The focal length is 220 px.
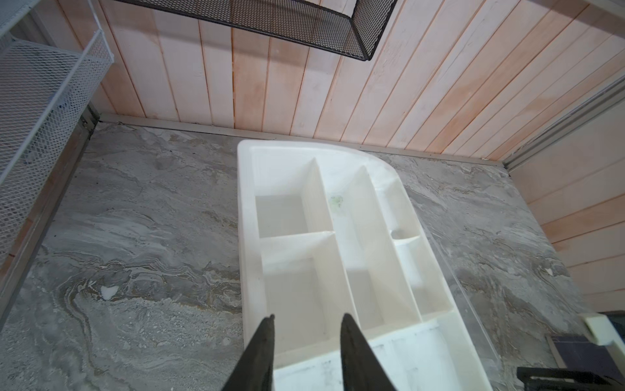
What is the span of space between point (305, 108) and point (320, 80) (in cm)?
6.6

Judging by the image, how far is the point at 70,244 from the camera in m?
0.322

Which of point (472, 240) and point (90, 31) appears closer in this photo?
point (90, 31)

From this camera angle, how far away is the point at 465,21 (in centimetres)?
39.9

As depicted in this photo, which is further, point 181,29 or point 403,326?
point 181,29

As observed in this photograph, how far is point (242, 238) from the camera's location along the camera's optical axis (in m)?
0.128

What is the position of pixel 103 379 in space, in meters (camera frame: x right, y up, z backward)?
(-0.249, -0.204, -0.266)

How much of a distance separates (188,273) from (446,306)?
0.341m

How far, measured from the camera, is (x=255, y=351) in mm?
73

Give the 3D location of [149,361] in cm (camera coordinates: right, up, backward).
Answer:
(-20.4, -19.6, -28.3)

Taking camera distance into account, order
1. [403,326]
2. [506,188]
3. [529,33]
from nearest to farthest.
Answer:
[403,326] < [529,33] < [506,188]

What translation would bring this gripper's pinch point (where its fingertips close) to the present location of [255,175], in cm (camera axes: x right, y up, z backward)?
(-4.1, 6.9, -8.1)

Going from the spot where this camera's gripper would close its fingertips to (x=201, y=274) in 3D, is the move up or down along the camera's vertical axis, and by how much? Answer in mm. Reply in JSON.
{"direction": "down", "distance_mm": 59}

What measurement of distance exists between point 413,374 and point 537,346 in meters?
0.479

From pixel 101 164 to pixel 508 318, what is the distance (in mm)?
828

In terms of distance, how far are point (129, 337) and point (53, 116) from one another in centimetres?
27.1

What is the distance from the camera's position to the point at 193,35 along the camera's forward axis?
372 mm

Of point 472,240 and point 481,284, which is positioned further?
point 472,240

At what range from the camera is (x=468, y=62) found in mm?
460

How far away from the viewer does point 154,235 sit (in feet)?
1.165

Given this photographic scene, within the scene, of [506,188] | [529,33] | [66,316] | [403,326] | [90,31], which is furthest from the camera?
[506,188]

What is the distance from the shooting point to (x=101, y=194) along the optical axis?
0.365 metres

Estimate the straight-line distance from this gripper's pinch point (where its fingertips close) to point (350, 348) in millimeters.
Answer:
26

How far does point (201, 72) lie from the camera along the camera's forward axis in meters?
0.419

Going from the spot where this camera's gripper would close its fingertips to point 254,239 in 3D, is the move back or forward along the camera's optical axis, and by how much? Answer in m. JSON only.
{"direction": "forward", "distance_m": 0.031}

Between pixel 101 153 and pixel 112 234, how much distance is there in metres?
0.157

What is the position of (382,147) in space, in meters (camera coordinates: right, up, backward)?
(0.212, 0.139, -0.618)
